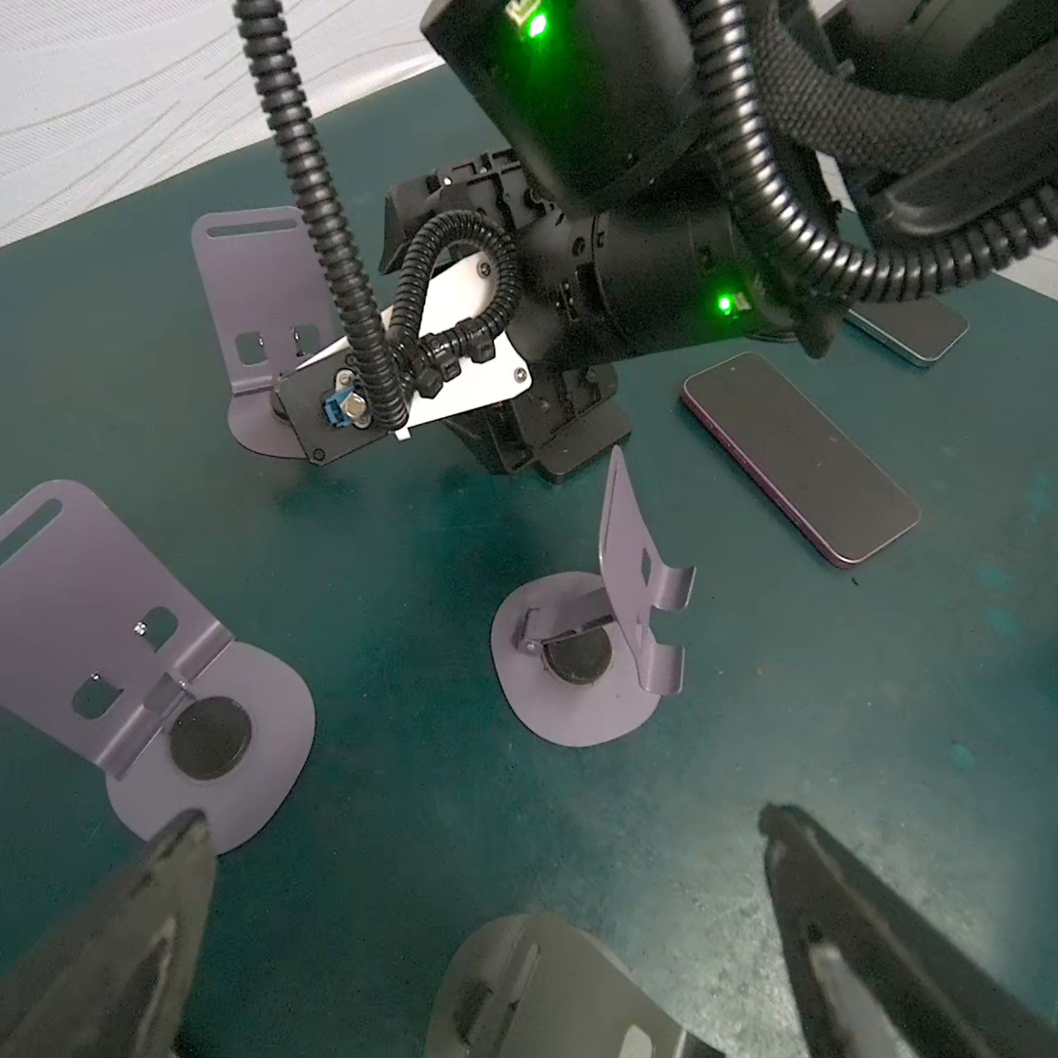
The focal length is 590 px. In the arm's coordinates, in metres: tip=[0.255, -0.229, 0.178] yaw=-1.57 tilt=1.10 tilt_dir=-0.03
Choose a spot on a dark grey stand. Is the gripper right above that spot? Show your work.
Dark grey stand: pixel (41, 629)
Where the gripper would land: (455, 923)
Error right in the image ≈ -0.131 m
Error up in the image ≈ 0.066 m
Image right, in the arm's axes = (cos(yaw), sin(yaw)) = (cos(-1.57), sin(-1.57)) = (0.001, -1.000)
Image up, in the arm's axes = (-sin(yaw), cos(yaw)) = (1.000, 0.001)
Move = error right × image right + error up × image up = -0.131 × (0.001, -1.000) + 0.066 × (1.000, 0.001) = (0.066, 0.131) m
Goal = tip + move = (0.255, -0.229) + (0.066, 0.131) = (0.321, -0.098) m
Length of the move = √(0.066² + 0.131²) = 0.147 m
Lined up (within 0.02 m)? 0.147 ≥ 0.02, so no
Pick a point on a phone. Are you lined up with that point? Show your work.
Phone: pixel (817, 475)
Where the gripper would land: (455, 923)
Error right in the image ≈ 0.215 m
Error up in the image ≈ 0.211 m
Image right, in the arm's axes = (cos(yaw), sin(yaw)) = (cos(-1.57), sin(-1.57)) = (0.001, -1.000)
Image up, in the arm's axes = (-sin(yaw), cos(yaw)) = (1.000, 0.001)
Move = error right × image right + error up × image up = 0.215 × (0.001, -1.000) + 0.211 × (1.000, 0.001) = (0.211, -0.215) m
Goal = tip + move = (0.255, -0.229) + (0.211, -0.215) = (0.466, -0.444) m
Length of the move = √(0.211² + (-0.215)²) = 0.301 m
Lined up (within 0.02 m)? 0.301 ≥ 0.02, so no
